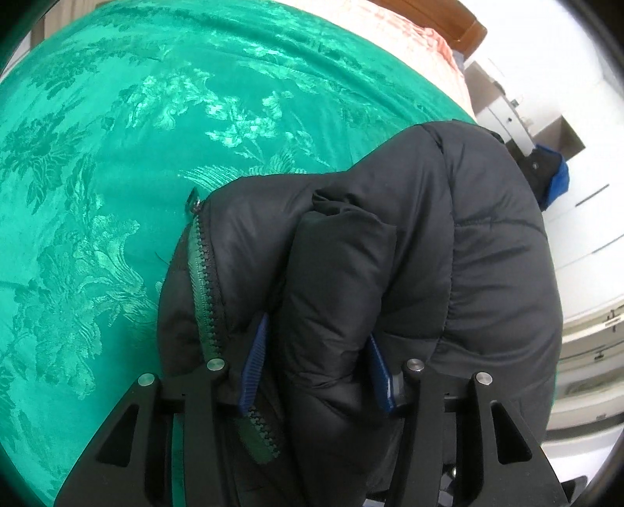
Q1. Find a green bedspread. Give the pixel, then the depth in inches.
A1. [117, 163], 4.8 inches

